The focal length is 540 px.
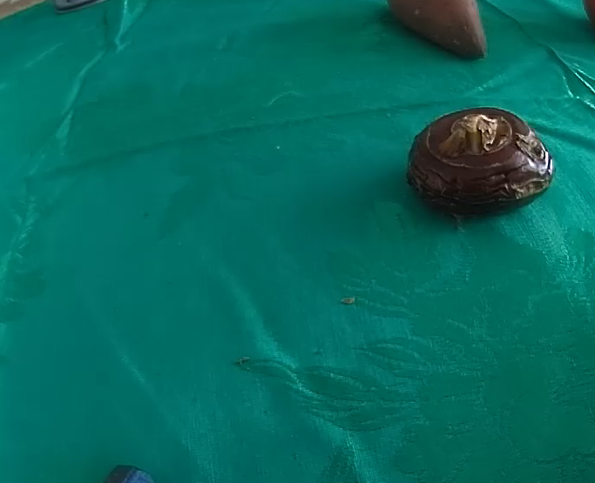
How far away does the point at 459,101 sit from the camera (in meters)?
0.21

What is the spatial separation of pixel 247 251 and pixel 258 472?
69 millimetres

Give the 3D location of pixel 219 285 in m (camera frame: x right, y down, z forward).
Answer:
(-0.022, 0.012, 0.152)

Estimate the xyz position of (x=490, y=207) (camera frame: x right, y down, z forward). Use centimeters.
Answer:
(5.7, -1.1, 15.4)

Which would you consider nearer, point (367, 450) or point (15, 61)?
point (367, 450)

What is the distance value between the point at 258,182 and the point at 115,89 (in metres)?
0.12

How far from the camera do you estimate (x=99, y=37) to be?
310 mm

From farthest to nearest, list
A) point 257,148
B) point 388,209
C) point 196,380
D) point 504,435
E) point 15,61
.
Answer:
point 15,61, point 257,148, point 388,209, point 196,380, point 504,435

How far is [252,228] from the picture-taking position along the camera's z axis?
16.7 centimetres

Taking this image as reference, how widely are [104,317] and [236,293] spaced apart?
1.58 inches

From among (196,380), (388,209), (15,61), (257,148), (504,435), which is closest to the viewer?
(504,435)

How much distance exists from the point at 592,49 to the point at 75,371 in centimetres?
27.7

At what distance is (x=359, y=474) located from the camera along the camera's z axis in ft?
0.36

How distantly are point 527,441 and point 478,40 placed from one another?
0.19 m

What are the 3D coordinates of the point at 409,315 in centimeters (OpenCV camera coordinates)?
(2.9, 1.9, 13.7)

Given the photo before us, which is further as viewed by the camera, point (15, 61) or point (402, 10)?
point (15, 61)

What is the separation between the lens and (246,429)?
120 mm

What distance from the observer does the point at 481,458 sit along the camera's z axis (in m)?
0.11

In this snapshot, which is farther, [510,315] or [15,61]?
[15,61]

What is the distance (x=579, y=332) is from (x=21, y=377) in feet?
0.52

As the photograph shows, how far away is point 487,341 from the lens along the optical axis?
128mm

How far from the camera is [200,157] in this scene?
198mm

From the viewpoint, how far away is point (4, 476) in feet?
0.38
